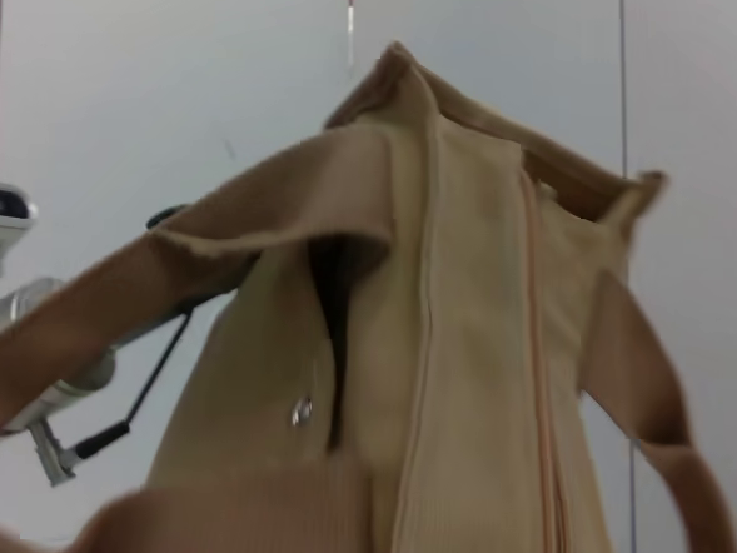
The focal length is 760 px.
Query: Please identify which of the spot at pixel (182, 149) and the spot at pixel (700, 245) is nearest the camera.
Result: The spot at pixel (700, 245) sits closer.
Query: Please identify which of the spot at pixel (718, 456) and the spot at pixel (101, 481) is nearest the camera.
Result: The spot at pixel (718, 456) sits closer.
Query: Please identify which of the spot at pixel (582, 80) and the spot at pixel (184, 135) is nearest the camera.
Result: The spot at pixel (582, 80) sits closer.
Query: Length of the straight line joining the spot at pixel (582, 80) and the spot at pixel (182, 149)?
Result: I get 39.7 cm.
